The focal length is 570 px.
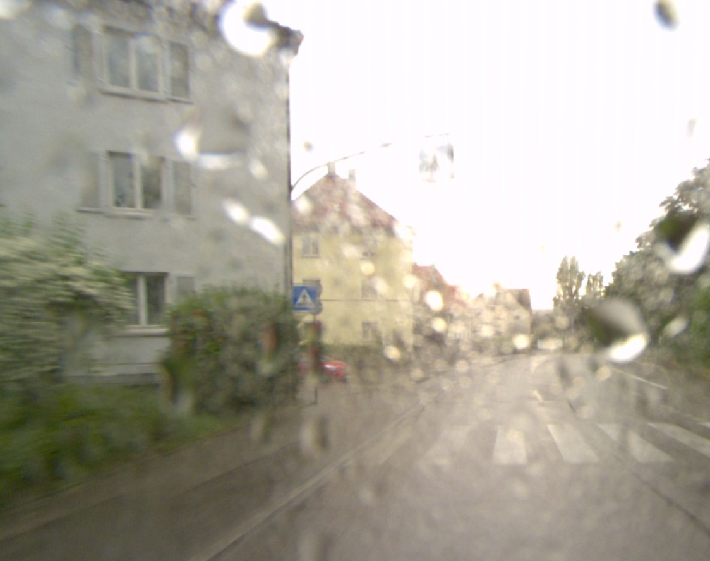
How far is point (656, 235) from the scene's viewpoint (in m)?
32.1

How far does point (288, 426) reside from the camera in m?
12.0

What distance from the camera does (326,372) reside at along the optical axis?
84.4ft

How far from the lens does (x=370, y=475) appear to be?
7620 mm

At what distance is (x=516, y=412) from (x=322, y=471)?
290 inches

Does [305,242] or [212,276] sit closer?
[212,276]

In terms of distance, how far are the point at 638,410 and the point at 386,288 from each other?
90.2 ft

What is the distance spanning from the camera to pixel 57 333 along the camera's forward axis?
6.60 m

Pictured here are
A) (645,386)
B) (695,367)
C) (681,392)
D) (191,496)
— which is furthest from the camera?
(695,367)

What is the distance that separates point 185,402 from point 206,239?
5.07 m

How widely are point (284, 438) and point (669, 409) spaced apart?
30.9 feet

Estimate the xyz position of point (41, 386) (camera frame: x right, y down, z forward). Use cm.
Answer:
(-321, 118, 682)

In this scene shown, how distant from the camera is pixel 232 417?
11647 mm

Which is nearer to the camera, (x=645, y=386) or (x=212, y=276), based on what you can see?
(x=212, y=276)

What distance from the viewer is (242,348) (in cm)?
1158

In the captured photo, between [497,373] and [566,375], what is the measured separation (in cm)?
423

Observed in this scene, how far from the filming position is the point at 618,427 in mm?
10634

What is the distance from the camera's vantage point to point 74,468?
6993 mm

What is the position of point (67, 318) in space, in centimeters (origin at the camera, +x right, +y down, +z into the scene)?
(-283, 44, 661)

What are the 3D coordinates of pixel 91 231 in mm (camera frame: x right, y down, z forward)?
(-5634, -966, 14642)

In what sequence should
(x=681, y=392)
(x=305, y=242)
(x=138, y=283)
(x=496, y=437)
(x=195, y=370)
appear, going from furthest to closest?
1. (x=305, y=242)
2. (x=681, y=392)
3. (x=138, y=283)
4. (x=195, y=370)
5. (x=496, y=437)

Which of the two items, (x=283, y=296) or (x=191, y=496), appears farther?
(x=283, y=296)

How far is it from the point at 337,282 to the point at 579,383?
2071 centimetres
